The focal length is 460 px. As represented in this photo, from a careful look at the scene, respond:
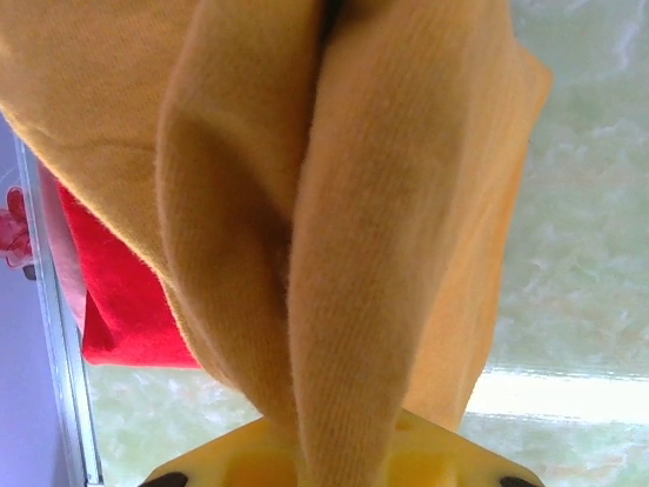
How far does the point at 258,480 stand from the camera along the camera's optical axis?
0.071 meters

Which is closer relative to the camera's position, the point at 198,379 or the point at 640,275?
the point at 640,275

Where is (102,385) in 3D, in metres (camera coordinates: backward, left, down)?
(-0.383, 0.184, 0.118)

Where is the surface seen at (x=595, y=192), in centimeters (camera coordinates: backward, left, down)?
(-29.7, -17.7, -3.4)

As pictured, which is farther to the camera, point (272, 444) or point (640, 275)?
point (640, 275)

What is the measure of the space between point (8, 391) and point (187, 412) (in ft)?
0.505

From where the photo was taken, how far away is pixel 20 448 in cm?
40.0

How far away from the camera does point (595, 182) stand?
0.971 ft

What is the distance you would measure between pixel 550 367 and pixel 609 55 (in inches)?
8.24

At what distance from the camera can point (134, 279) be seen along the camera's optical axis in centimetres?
29.2

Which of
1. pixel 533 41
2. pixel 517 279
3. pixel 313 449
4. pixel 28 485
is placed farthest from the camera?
pixel 28 485

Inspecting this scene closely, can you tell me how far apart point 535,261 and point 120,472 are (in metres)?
0.381

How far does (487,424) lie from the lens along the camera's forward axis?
13.31 inches

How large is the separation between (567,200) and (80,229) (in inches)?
12.33

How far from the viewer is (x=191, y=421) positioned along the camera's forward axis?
377 mm

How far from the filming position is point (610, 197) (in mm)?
296

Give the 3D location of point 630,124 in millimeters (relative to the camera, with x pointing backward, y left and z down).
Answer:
(-286, -194, -75)

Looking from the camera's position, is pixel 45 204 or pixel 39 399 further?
pixel 39 399

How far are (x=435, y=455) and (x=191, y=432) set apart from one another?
357 millimetres

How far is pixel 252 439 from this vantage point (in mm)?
73

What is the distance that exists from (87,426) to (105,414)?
0.046 meters

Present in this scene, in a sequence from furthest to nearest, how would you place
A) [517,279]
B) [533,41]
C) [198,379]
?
1. [198,379]
2. [517,279]
3. [533,41]

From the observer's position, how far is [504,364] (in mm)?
327
